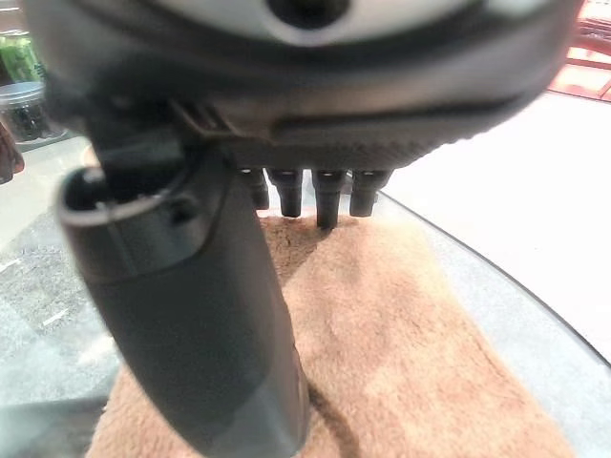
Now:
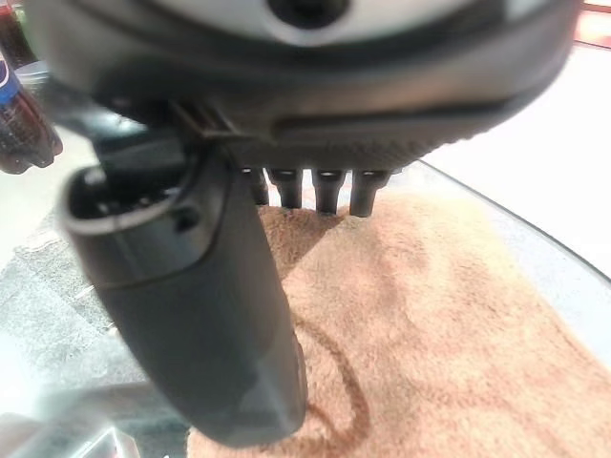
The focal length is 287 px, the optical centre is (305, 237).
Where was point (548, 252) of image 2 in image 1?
[482, 274]
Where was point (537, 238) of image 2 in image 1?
[474, 260]
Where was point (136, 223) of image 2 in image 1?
on the gripper
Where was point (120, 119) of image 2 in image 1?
moved
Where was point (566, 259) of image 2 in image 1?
[498, 281]
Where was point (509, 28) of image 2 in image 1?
on the gripper
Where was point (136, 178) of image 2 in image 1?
on the gripper
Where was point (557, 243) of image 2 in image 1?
[491, 266]
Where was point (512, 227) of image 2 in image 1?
[451, 250]
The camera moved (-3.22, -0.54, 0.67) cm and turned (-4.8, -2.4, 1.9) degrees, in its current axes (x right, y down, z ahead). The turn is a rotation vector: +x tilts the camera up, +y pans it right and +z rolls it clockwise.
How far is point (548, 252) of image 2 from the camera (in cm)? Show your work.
Same point in image 1: (482, 274)
Lens distortion: small
Corrected for the turn = (482, 274) rotated by (4.8, 2.4, -1.9) degrees = (499, 244)
Disparity in x = 499 - 548 = -49 px
Pixels from centre = 499 - 305 = 194 px
Depth = (focal length * move right - pixels from centre * move ahead) / disparity = (287 * (-3.22) - 194 * 0.67) / (-49) = (-924.14 - 129.98) / (-49) = -1054.12 / (-49) = 21.5 cm
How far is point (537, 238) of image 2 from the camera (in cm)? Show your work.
Same point in image 1: (474, 260)
Lens distortion: small
Corrected for the turn = (474, 260) rotated by (4.8, 2.4, -1.9) degrees = (490, 230)
Disparity in x = 490 - 537 = -47 px
Pixels from centre = 490 - 305 = 185 px
Depth = (focal length * move right - pixels from centre * move ahead) / disparity = (287 * (-3.22) - 185 * 0.67) / (-47) = (-924.14 - 123.95) / (-47) = -1048.09 / (-47) = 22.3 cm
